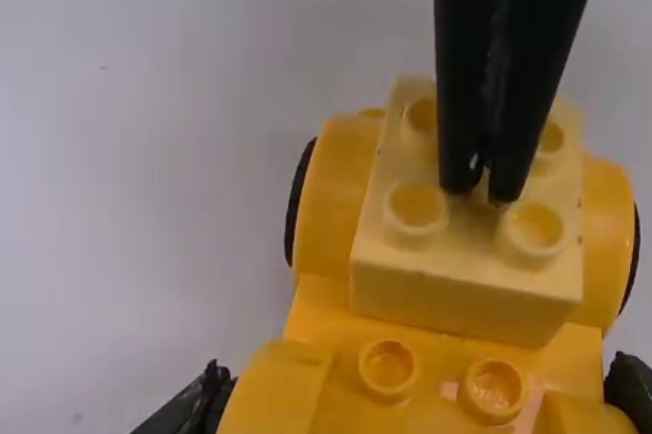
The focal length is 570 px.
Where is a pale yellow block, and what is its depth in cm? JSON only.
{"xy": [467, 290], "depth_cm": 8.2}
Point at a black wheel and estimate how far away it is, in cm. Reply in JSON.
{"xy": [293, 220], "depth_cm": 10.2}
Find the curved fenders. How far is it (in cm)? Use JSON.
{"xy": [267, 427], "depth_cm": 6.9}
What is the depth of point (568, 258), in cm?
8.1
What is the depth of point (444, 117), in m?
0.070
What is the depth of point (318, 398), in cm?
7.5
